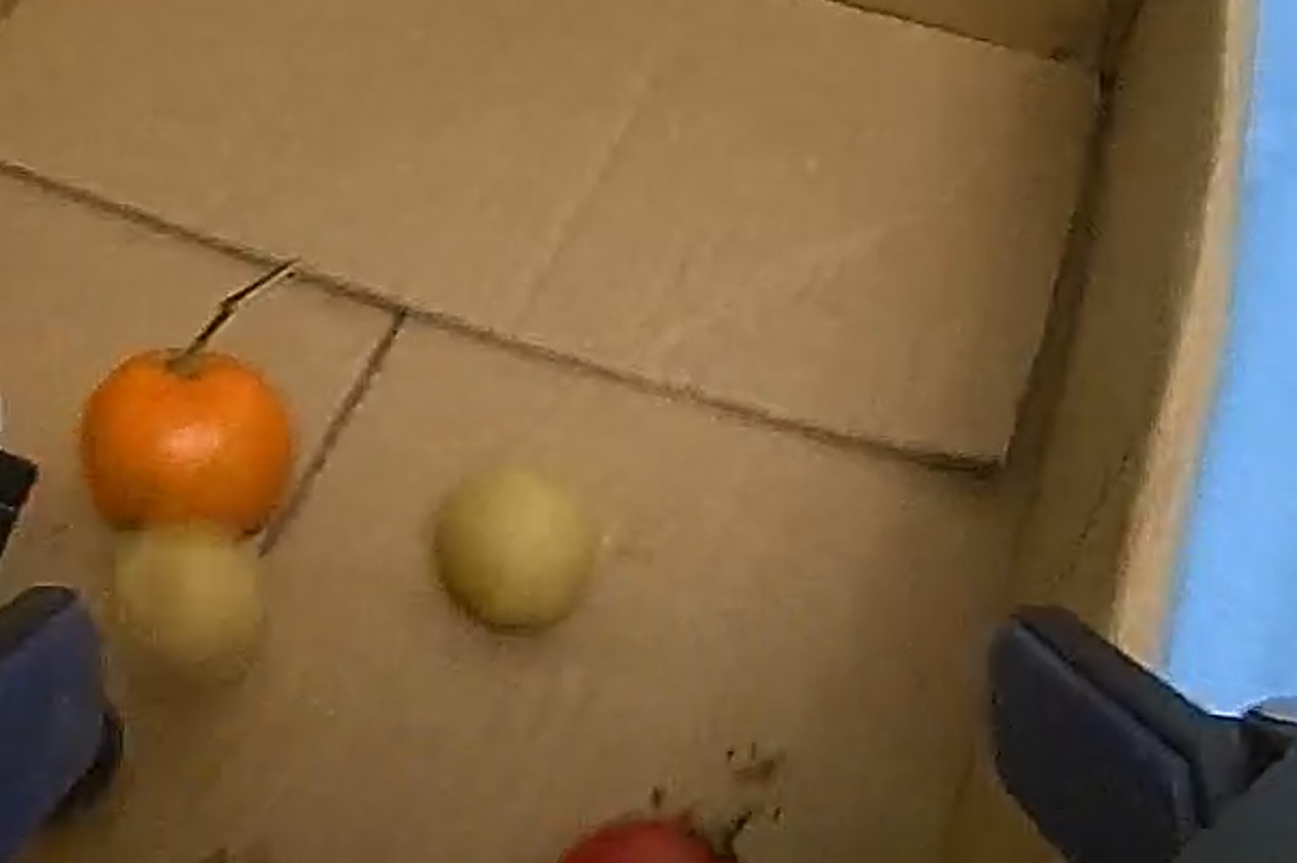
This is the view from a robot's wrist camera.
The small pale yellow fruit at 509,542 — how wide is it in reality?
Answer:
0.029 m
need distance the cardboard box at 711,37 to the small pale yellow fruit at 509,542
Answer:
0.160 m
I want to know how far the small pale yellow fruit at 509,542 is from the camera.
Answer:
0.274 m
